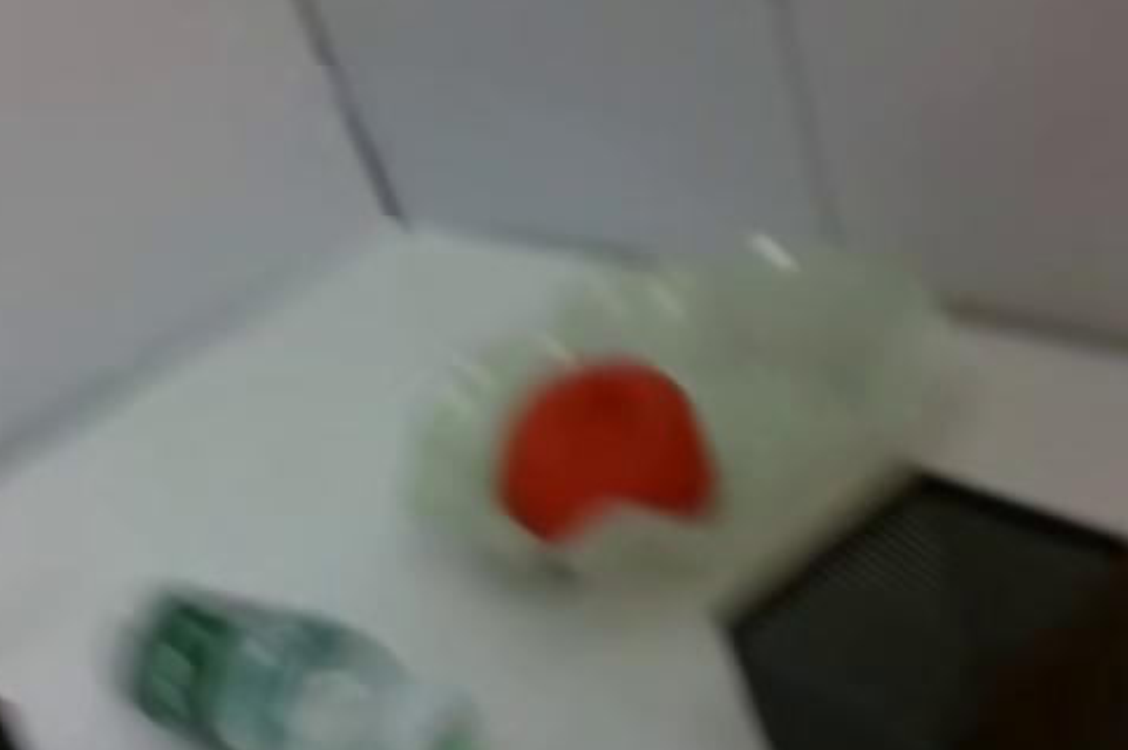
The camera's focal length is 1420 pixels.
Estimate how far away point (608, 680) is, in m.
0.52
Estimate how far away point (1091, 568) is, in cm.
33.5
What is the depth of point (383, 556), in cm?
63.8
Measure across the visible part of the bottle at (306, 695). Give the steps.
Real span ~ 14.0 cm
Edges: (137, 653), (480, 739)
Span in pixels = sqrt((480 - 137)**2 + (739 - 653)**2) = 354 px
